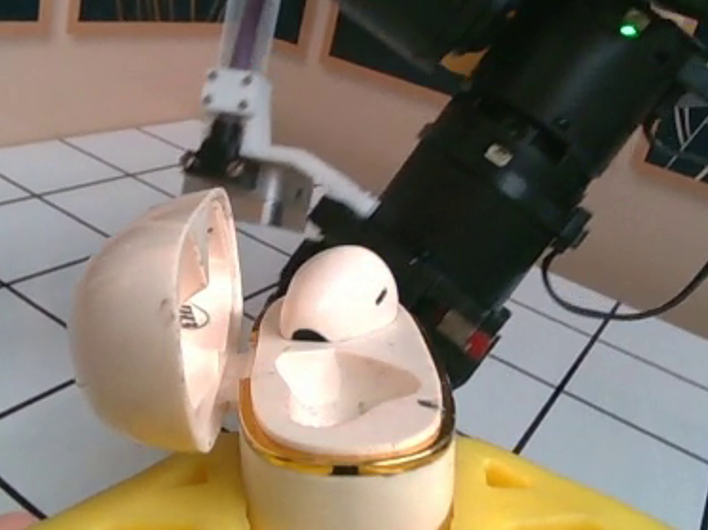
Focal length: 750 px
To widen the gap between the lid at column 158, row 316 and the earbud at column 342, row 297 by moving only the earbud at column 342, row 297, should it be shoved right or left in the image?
Right
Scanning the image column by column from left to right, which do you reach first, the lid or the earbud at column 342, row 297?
The lid
